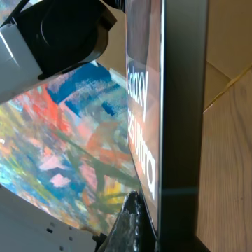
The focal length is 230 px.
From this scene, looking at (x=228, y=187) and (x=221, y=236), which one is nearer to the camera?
(x=221, y=236)

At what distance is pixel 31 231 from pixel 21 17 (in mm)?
240

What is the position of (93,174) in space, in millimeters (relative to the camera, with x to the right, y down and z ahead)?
(-158, 241, 1141)

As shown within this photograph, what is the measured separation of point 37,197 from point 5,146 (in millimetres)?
394

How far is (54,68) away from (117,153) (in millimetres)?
818

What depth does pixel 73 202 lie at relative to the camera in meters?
1.343

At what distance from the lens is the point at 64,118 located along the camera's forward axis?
3.218ft

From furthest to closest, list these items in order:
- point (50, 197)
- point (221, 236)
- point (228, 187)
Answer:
point (50, 197) → point (228, 187) → point (221, 236)

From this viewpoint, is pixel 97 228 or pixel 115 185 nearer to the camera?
pixel 115 185

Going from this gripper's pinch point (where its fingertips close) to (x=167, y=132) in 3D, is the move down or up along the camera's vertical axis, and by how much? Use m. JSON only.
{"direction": "up", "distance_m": 0.033}

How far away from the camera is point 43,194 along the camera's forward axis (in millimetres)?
1390

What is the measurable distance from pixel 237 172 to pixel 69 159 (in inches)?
34.43

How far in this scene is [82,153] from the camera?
1.077 m

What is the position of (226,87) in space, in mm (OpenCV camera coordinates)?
(302, -115, 660)

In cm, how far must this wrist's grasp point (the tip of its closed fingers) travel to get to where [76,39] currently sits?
15.3

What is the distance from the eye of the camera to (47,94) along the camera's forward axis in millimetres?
937

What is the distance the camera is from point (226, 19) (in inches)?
22.04

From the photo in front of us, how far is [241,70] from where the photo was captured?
61.7 centimetres

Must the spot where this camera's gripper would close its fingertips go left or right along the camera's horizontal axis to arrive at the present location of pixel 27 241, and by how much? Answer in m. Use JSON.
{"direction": "left", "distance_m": 0.124}

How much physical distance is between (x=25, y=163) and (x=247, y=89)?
1142 mm

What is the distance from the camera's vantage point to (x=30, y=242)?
28.0cm

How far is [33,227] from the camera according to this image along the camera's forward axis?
0.291 metres

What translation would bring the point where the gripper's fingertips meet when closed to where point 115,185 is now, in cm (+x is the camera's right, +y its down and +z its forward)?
(-5.5, 25.9, 104.1)

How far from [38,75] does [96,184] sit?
1.034 m

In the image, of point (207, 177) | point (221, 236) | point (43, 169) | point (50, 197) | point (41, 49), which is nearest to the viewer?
point (41, 49)

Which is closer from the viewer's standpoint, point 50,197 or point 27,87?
point 27,87

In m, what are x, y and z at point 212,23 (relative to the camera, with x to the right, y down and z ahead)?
(0.227, -0.268, 0.577)
